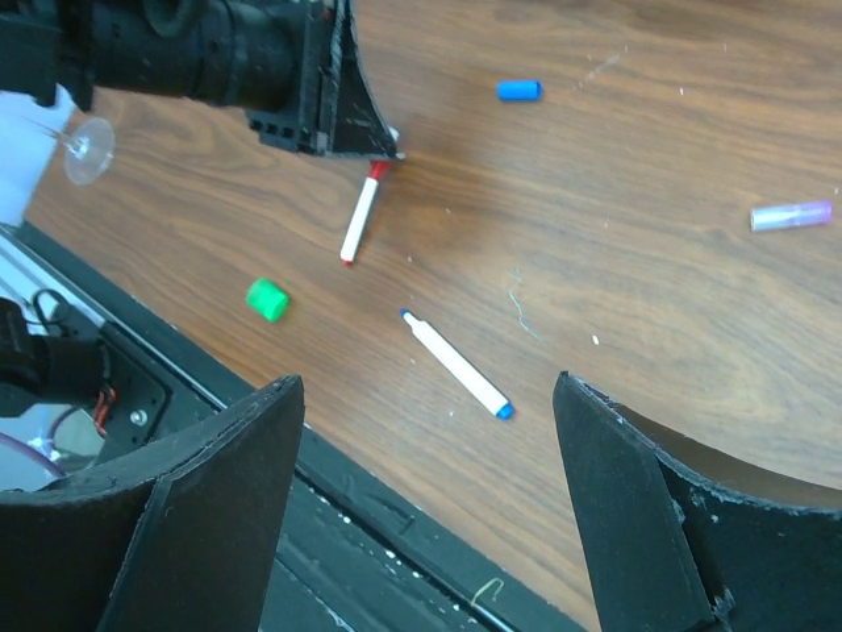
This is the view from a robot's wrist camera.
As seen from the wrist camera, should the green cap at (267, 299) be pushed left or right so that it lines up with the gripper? Right
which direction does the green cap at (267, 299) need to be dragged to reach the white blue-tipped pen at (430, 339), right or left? Right
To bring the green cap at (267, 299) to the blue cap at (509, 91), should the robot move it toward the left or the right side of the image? Right
